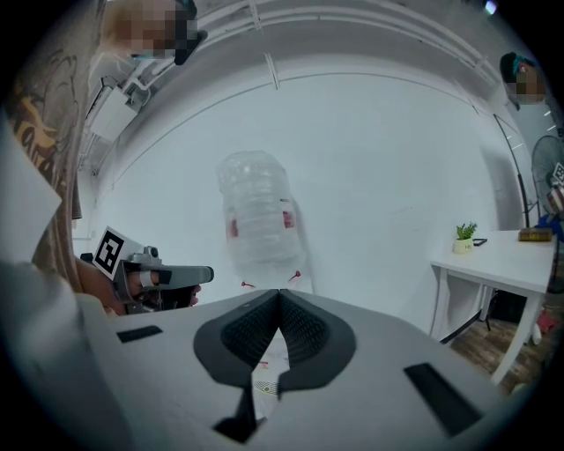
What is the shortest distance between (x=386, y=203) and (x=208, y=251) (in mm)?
999

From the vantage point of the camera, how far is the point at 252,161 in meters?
0.413

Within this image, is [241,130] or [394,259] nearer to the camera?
[394,259]

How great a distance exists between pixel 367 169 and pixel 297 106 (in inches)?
23.40

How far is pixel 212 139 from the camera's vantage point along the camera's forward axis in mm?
781

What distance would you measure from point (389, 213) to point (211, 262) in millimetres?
994

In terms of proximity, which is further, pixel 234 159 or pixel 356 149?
pixel 356 149

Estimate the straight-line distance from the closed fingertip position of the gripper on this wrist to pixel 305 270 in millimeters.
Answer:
477

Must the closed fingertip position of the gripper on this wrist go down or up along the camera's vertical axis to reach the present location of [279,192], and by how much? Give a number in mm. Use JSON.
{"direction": "up", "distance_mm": 160}

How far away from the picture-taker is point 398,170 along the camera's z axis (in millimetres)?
555

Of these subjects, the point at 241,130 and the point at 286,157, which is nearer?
the point at 286,157

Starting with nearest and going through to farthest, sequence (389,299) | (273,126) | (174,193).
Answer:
(389,299) → (273,126) → (174,193)

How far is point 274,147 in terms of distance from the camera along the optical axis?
68.8 centimetres

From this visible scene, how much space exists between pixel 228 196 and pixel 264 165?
16.5 cm

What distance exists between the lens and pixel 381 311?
52.1 centimetres

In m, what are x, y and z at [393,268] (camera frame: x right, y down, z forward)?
(0.558, 0.222, 0.531)

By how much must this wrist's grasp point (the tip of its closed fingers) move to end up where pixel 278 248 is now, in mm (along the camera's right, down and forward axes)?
(-2, 26, 307)

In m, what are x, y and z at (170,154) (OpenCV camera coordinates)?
(-0.953, -0.595, 0.866)

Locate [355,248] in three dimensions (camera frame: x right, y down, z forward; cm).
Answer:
(34.9, 11.8, 57.5)

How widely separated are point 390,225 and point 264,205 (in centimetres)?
61.1

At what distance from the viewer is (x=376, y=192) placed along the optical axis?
1.883ft

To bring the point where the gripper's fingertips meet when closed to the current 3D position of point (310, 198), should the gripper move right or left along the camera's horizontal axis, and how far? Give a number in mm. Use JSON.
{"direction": "right", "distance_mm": 148}

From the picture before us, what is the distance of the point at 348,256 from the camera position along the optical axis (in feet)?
1.899

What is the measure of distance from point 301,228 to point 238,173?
1.225 feet

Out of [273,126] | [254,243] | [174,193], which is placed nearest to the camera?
[254,243]

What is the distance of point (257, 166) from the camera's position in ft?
1.361

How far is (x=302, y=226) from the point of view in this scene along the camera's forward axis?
62.8 centimetres
